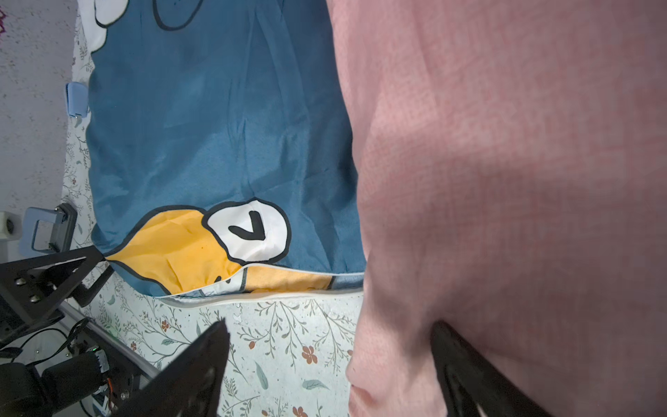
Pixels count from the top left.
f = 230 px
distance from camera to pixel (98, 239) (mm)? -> 267 mm
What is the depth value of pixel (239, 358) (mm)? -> 284 mm
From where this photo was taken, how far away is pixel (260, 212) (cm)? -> 21.0 cm
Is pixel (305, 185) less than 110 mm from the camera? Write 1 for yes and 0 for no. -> 0
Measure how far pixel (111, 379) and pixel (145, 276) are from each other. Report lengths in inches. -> 10.2 in
